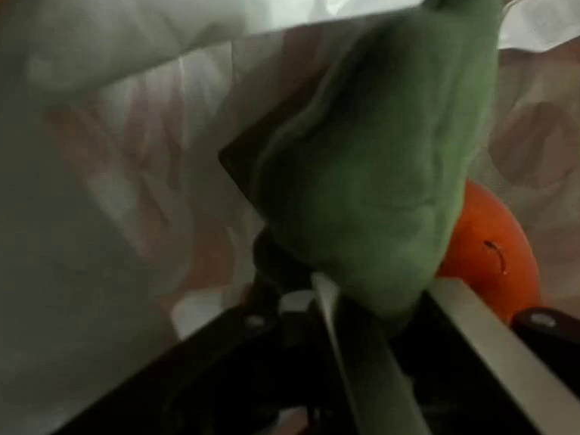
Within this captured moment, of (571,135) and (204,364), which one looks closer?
(204,364)

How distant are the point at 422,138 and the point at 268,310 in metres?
0.05

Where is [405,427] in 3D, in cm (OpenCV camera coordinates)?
(1.6, 3.0, 8.1)

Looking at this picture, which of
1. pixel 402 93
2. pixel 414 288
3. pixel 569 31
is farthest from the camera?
pixel 569 31

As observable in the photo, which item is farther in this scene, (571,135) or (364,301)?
(571,135)

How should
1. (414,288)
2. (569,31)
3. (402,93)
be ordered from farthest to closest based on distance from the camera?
(569,31), (414,288), (402,93)

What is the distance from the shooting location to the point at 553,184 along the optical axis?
28.5cm

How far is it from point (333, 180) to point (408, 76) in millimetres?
23

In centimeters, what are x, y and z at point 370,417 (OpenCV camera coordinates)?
(1.2, 3.0, 8.4)

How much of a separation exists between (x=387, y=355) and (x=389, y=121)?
42mm

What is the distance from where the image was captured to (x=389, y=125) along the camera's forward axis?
0.333ft

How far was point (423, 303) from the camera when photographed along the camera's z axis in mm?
135

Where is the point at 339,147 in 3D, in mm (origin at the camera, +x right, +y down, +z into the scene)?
(9, -13, 103)

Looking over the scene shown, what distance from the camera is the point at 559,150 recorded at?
0.909ft

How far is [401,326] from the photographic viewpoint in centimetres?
12.8

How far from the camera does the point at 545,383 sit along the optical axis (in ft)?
0.32

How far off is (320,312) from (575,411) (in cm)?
5.0

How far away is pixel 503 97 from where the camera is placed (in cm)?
28.0

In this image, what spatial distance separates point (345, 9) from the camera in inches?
7.39

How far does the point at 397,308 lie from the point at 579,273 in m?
0.21

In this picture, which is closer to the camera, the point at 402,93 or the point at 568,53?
the point at 402,93

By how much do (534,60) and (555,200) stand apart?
0.07 metres

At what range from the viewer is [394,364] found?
100 mm
